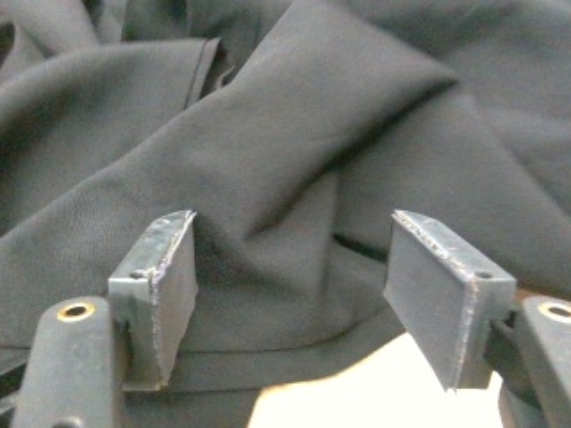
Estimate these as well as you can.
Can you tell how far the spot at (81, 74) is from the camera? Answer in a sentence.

From where the picture was taken, the spot at (81, 74) is about 0.146 m away.

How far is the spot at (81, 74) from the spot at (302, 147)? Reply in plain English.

Straight-line distance, the spot at (81, 74) to the spot at (302, 147): 0.093 m.

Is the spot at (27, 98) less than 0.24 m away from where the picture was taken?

yes

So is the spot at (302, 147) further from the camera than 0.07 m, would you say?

yes

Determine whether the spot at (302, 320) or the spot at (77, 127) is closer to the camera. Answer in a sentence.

Weighing the spot at (302, 320) against the spot at (77, 127) for camera distance, the nearer is the spot at (302, 320).

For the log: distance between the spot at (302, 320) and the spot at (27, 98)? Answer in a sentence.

The distance from the spot at (302, 320) to the spot at (27, 98) is 0.129 m.

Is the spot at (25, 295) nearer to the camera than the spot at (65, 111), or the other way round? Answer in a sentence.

Of the spot at (65, 111) and the spot at (25, 295), the shallower in depth is the spot at (25, 295).

